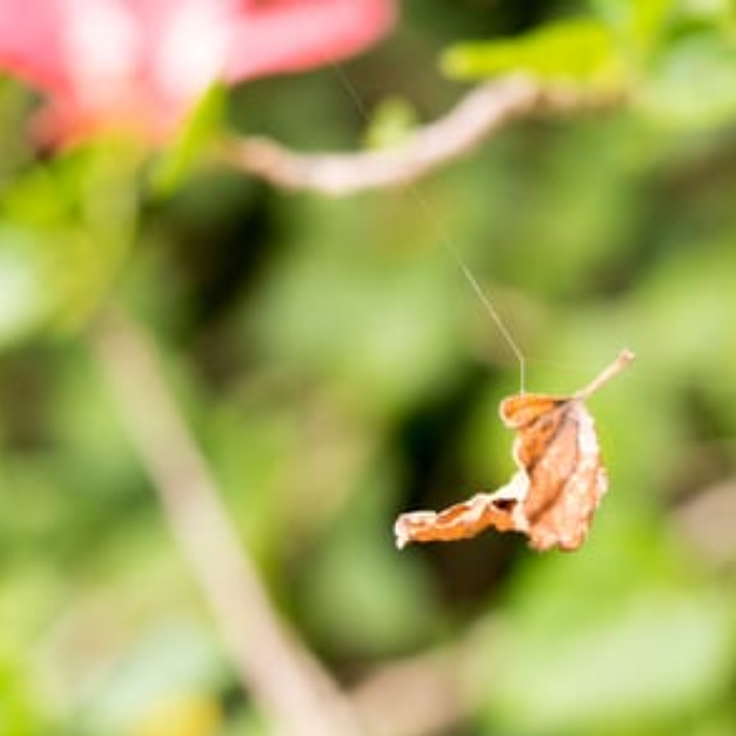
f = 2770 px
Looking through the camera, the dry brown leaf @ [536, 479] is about 31.4 cm away.
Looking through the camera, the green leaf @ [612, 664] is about 54.6 cm away.
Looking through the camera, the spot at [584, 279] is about 64.1 cm away.
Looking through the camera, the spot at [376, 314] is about 64.9 cm away.
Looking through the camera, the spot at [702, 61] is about 40.1 cm away.
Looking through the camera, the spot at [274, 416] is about 67.2 cm away.
